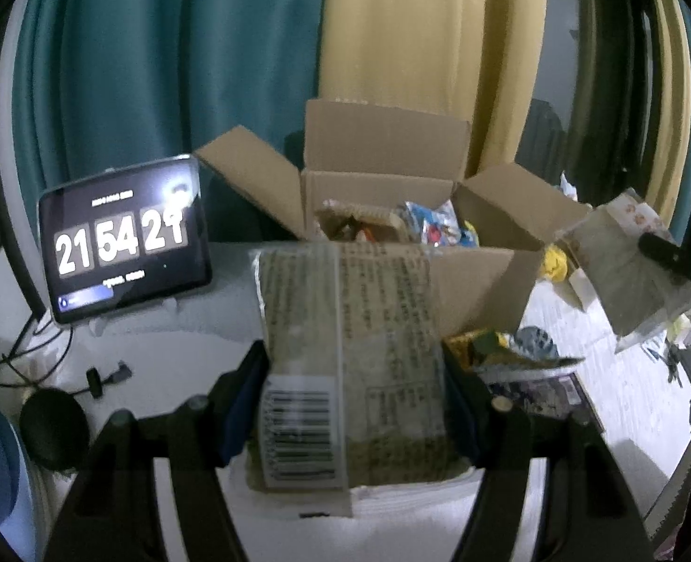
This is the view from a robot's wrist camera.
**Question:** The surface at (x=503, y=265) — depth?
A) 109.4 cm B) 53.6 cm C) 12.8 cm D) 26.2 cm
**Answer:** D) 26.2 cm

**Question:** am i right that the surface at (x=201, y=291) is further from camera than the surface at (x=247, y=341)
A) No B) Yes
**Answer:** B) Yes

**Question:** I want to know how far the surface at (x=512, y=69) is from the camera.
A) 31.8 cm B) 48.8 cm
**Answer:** A) 31.8 cm

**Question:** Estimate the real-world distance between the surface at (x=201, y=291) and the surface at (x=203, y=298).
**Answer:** 1.5 cm

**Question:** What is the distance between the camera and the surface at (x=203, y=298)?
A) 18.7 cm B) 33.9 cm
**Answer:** B) 33.9 cm

